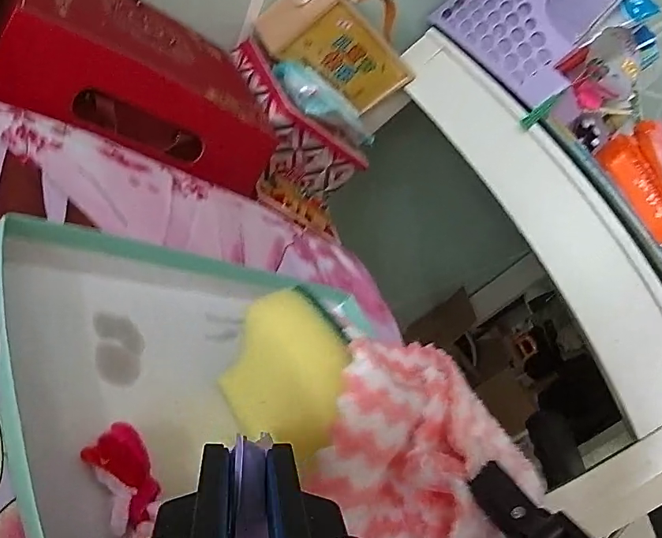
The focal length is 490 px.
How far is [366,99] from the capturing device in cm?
75.0

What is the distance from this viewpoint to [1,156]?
9.57 inches

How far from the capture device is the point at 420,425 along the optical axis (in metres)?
0.20

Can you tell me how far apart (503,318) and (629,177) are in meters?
1.46

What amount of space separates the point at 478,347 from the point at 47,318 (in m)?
1.77

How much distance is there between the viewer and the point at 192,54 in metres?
0.54

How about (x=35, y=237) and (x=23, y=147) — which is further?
(x=23, y=147)

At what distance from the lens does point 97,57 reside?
14.37 inches

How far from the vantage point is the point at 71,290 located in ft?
0.74

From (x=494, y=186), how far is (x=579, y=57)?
241 mm

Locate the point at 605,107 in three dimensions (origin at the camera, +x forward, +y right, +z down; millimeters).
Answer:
(633, 430, -256)

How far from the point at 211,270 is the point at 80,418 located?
137mm

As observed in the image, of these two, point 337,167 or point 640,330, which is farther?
point 337,167

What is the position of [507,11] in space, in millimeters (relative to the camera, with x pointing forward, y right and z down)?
(659, 295, -411)

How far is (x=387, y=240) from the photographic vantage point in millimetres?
1319

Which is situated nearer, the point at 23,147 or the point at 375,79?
the point at 23,147

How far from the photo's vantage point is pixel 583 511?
46.1 centimetres

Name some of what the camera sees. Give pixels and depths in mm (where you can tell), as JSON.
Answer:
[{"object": "sponge", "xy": [283, 368]}, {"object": "tray", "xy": [21, 296], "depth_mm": 198}]
